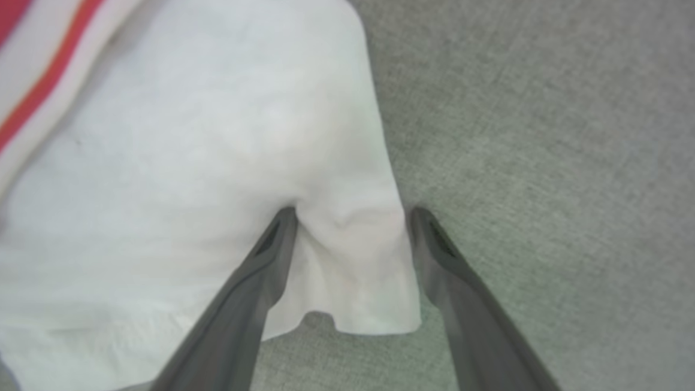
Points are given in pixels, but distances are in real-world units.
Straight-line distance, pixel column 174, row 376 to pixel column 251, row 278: 2.7 cm.
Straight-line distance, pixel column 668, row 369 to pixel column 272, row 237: 17.6 cm.
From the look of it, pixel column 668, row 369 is 11.5 cm from the camera.
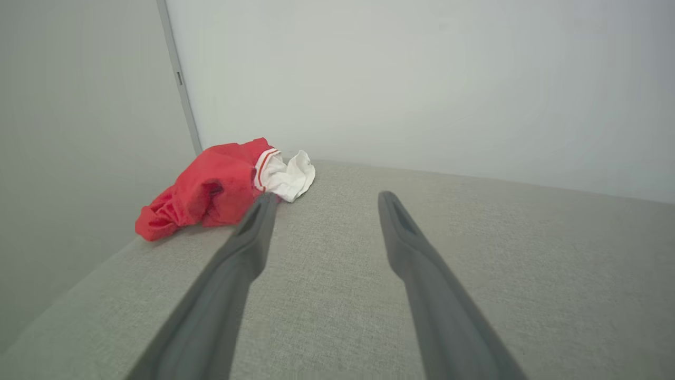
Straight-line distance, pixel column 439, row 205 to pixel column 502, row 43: 40.5 cm.
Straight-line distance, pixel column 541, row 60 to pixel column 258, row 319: 67.9 cm.
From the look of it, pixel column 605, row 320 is 20.5 cm from the camera.
